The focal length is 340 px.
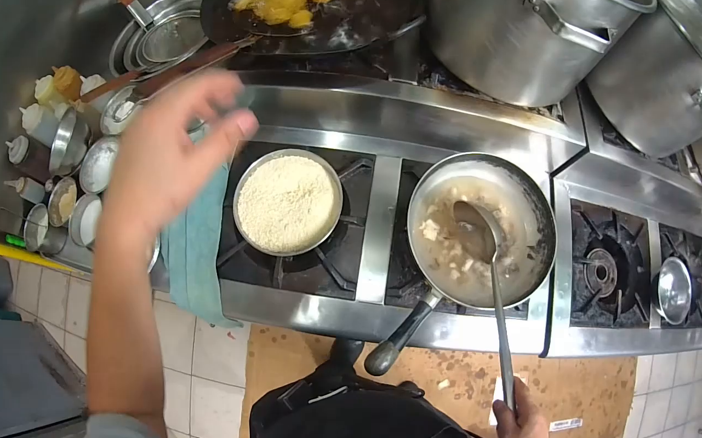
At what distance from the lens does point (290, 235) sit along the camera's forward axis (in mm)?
608

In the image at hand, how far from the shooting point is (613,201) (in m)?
0.675

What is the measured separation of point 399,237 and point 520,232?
9.59 inches

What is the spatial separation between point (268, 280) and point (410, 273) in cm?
27.1

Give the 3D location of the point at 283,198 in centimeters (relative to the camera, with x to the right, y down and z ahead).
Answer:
(-12.7, -3.9, 62.4)

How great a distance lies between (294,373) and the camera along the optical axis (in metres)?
1.191

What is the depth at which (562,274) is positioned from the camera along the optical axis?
2.051 feet

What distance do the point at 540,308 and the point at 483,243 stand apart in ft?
0.674

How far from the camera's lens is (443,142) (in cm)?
67.4

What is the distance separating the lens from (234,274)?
24.36 inches

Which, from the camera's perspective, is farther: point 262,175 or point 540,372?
point 540,372

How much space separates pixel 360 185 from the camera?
26.71 inches

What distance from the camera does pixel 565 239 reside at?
648 mm

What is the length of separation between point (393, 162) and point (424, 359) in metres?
0.906

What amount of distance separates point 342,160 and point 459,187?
242 millimetres

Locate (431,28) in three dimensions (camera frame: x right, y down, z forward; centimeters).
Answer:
(13.6, -33.6, 51.2)

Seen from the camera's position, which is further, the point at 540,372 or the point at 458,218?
the point at 540,372

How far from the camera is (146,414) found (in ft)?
0.785

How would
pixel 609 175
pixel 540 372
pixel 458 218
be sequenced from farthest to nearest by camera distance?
pixel 540 372, pixel 609 175, pixel 458 218

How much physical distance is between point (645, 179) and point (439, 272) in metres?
0.675

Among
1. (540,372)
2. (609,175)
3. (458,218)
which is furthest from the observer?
(540,372)

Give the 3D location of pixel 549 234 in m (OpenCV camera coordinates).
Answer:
(0.371, 0.023, 0.553)
